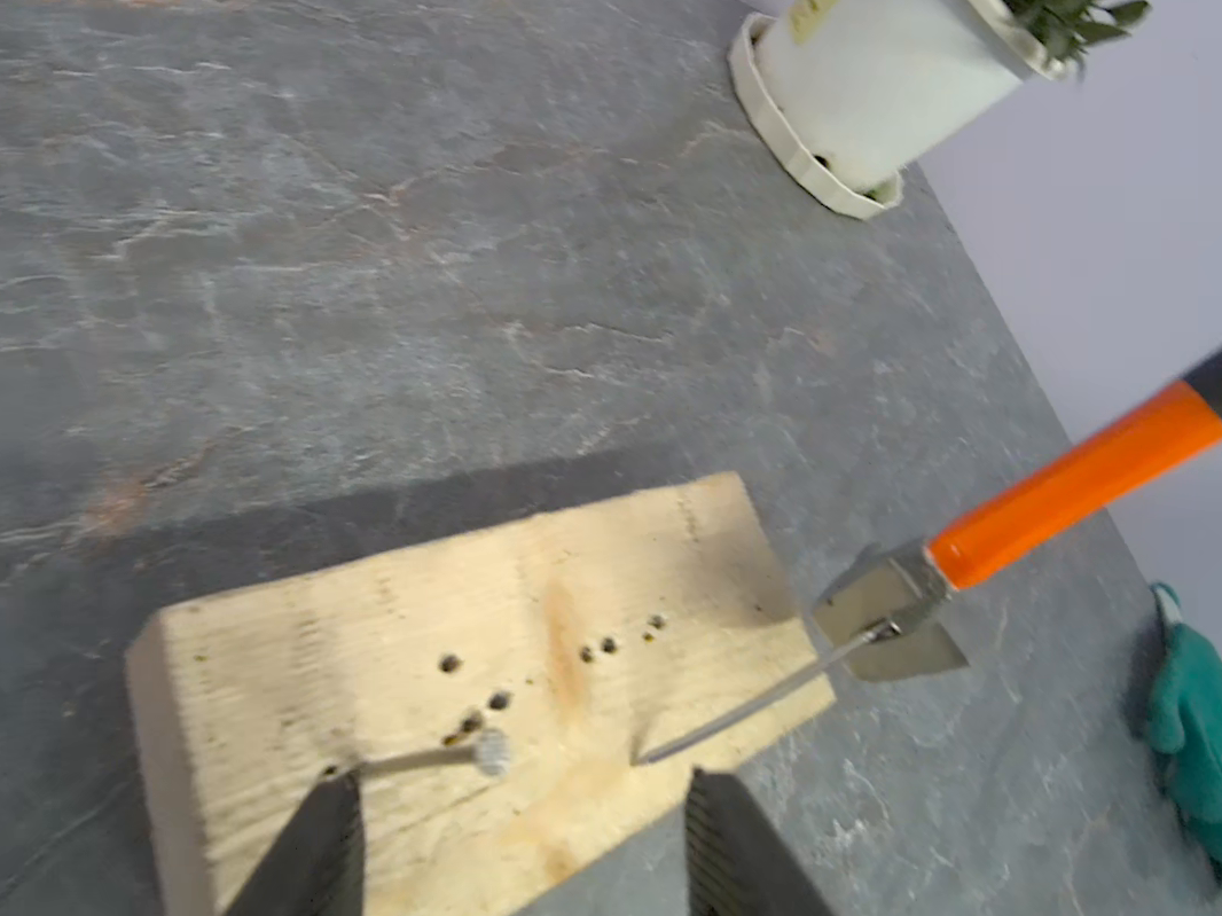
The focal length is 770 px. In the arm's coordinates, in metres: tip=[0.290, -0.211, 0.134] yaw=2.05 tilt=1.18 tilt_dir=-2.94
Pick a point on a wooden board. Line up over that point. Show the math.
Wooden board: at (290, 675)
Going straight down, the gripper lands at: (226, 897)
Gap right in the image ≈ -0.006 m (measured parallel to the ground, though from here the point appears right of the landing spot)
Gap up in the image ≈ 0.035 m
Image right, in the arm's axes = (cos(yaw), sin(yaw)) = (cos(2.05), sin(2.05)) = (-0.461, 0.887)
Image up, in the arm's axes = (-sin(yaw), cos(yaw)) = (-0.887, -0.461)
Move = gap right × image right + gap up × image up = -0.006 × (-0.461, 0.887) + 0.035 × (-0.887, -0.461) = (-0.028, -0.021) m
Target = tip + move = (0.290, -0.211) + (-0.028, -0.021) = (0.262, -0.232) m
Length of the move = √((-0.028)² + (-0.021)²) = 0.035 m
Lined up before the move (within 0.02 m)? 0.035 ≥ 0.02, so no
